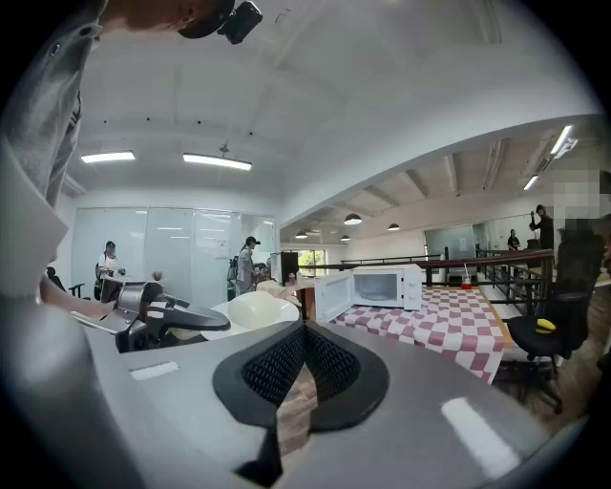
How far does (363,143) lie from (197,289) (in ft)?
14.228

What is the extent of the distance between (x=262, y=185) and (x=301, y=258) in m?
3.035

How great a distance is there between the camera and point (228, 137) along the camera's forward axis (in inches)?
92.83

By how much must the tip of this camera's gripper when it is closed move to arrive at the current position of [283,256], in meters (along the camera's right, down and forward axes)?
(-0.319, 0.085, 1.918)

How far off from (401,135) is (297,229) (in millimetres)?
4768

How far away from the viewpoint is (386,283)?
873mm

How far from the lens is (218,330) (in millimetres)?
172

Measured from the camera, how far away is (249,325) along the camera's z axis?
195mm

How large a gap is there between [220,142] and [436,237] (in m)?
7.243

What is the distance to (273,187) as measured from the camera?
393.6 cm

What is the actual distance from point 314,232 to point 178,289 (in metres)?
5.089

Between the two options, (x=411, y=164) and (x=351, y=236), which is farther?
(x=351, y=236)

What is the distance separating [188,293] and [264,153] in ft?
12.212

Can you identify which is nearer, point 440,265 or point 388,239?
point 440,265

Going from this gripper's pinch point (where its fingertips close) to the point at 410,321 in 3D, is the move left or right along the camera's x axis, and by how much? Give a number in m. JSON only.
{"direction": "right", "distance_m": 0.542}

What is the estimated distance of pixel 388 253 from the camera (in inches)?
218.75

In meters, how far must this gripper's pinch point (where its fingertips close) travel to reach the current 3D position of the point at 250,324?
0.134

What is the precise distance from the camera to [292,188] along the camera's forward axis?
360.6cm

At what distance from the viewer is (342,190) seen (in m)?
2.290

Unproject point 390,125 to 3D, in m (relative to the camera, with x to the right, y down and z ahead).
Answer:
(1.201, -1.716, 1.514)

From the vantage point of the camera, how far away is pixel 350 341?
0.251 ft

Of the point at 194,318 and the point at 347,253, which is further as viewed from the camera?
the point at 347,253

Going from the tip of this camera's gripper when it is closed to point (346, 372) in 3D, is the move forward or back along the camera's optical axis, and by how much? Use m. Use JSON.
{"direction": "back", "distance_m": 0.045}

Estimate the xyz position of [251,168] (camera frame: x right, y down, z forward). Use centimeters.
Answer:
(-148.0, -212.4, 351.5)

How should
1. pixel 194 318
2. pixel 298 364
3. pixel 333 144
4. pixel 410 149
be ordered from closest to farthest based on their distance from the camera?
1. pixel 298 364
2. pixel 194 318
3. pixel 410 149
4. pixel 333 144

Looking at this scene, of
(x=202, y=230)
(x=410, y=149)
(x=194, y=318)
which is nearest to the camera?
(x=194, y=318)

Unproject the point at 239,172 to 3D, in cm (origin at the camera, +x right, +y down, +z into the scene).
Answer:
(-174.6, -194.1, 333.7)
